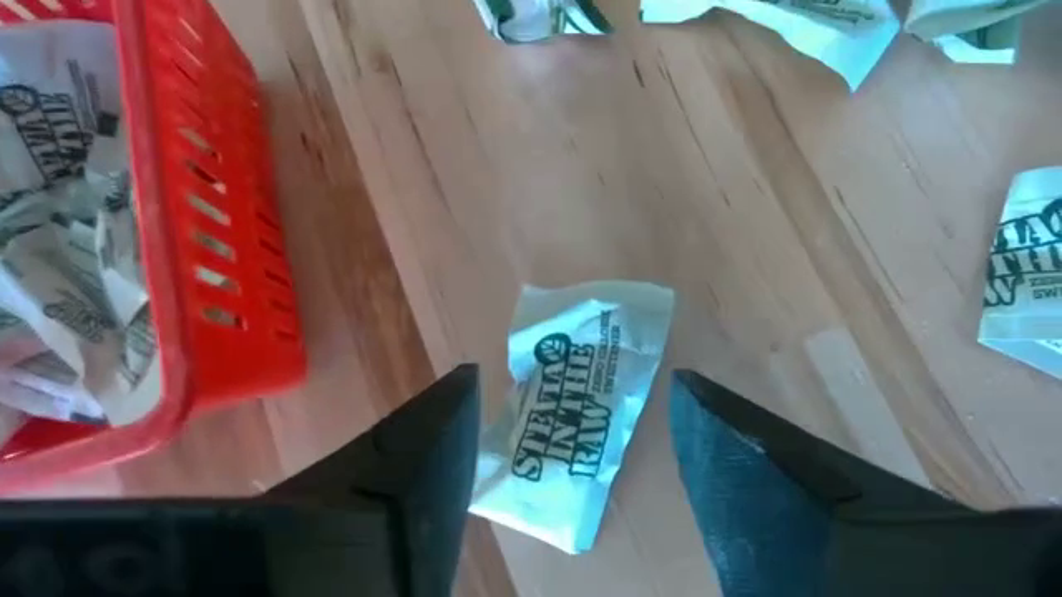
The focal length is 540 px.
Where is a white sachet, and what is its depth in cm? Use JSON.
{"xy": [588, 334], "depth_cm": 11.6}
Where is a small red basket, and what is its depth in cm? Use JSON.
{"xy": [234, 355], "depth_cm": 9.3}
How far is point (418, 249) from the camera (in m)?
0.132
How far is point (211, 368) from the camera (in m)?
0.084
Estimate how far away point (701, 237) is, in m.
0.121
